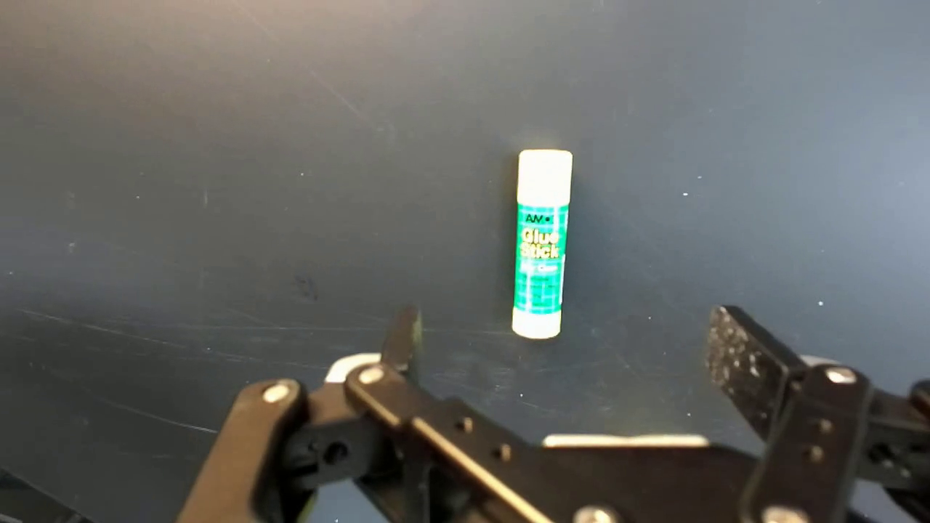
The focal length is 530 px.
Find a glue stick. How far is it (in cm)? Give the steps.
Location: (543, 176)
Edge pixels: (533, 337), (546, 150)
Size in the image = sqrt((546 - 533)^2 + (337 - 150)^2) = 187 px
Physical size: about 11.5 cm
Depth = focal length * physical size / size in the image = 530 * 11.5 / 187 = 32.6 cm
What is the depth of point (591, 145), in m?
0.330
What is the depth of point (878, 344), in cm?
36.3
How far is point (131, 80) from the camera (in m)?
0.331
